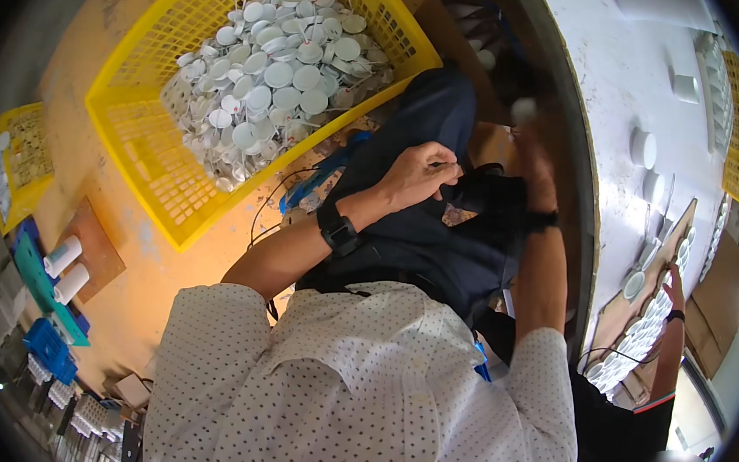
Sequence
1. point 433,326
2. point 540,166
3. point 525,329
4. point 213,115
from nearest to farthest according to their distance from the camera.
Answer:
point 433,326 < point 525,329 < point 540,166 < point 213,115

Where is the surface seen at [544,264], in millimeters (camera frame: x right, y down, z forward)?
(247, 47, 319)

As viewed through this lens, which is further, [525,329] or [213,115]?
[213,115]

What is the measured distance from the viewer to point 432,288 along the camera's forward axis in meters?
0.392

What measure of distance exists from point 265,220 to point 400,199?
821mm

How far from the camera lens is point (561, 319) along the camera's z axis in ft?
0.944

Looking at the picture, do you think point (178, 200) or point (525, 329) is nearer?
point (525, 329)

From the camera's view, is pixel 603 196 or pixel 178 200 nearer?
pixel 603 196

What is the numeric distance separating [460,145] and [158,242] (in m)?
1.328

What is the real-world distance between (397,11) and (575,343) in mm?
915

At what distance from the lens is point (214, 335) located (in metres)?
0.198

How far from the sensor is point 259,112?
0.611 meters

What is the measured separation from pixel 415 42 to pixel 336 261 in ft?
1.626

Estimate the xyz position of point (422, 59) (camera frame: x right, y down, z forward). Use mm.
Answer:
(122, -392, 515)

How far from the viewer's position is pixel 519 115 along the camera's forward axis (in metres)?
0.402

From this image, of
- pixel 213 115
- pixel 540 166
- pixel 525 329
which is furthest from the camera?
pixel 213 115

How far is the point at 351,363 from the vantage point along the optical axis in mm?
192

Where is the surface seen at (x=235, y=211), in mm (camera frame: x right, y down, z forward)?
(-540, -80, 988)

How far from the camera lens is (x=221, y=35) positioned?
1.981 feet

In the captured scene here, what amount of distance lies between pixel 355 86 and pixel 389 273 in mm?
573

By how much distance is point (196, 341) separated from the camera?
188mm

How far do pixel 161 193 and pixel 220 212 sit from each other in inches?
9.29

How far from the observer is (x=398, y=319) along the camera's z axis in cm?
28.7
